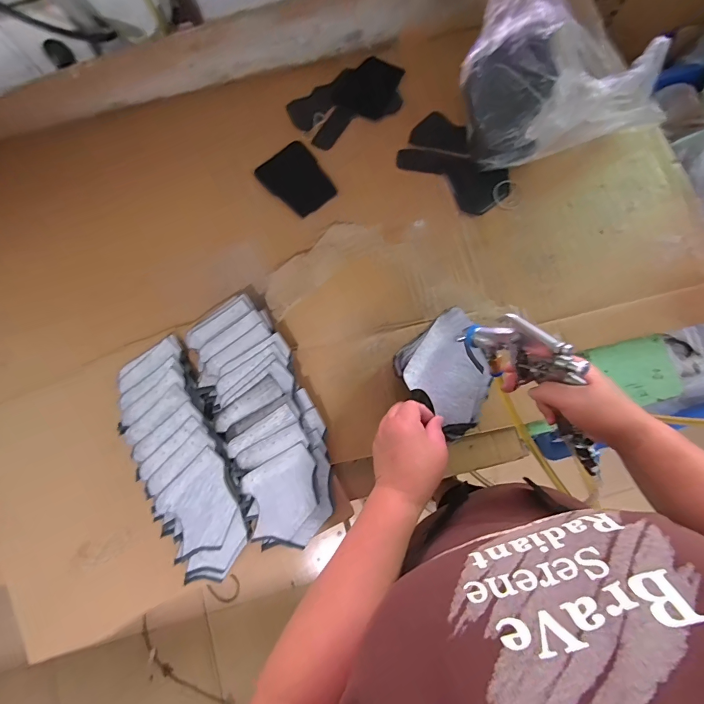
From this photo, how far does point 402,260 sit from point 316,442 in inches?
12.17

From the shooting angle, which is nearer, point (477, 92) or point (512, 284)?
point (477, 92)

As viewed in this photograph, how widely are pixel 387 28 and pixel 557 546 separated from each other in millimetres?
780

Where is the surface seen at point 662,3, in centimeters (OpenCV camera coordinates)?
(69.2, -77.7, 83.8)

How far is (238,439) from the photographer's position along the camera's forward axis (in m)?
0.522

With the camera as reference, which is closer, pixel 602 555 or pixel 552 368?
pixel 602 555

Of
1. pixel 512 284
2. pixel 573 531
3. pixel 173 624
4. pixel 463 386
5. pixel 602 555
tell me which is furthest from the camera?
pixel 173 624

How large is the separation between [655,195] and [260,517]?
2.596 feet

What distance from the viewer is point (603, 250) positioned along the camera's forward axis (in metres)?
0.593

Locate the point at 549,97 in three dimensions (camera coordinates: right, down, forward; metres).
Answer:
(0.278, -0.358, 0.529)

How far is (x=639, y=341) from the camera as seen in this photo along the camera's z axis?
0.574 meters

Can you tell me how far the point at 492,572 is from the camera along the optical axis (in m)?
0.239

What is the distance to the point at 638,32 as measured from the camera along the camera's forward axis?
0.899 m

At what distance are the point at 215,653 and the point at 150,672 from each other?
0.205 metres

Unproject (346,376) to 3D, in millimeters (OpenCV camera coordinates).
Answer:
(-9, 37, 577)

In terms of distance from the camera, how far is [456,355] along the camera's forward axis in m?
0.474

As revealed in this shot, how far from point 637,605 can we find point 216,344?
0.512 metres

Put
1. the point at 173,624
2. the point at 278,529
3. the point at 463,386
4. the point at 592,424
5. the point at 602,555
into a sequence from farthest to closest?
the point at 173,624
the point at 278,529
the point at 463,386
the point at 592,424
the point at 602,555

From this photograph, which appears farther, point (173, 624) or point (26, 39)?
point (173, 624)

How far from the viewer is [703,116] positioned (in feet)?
2.834

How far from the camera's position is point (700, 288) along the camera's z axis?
59.5cm

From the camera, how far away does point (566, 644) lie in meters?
0.194

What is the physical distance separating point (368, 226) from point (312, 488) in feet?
1.327
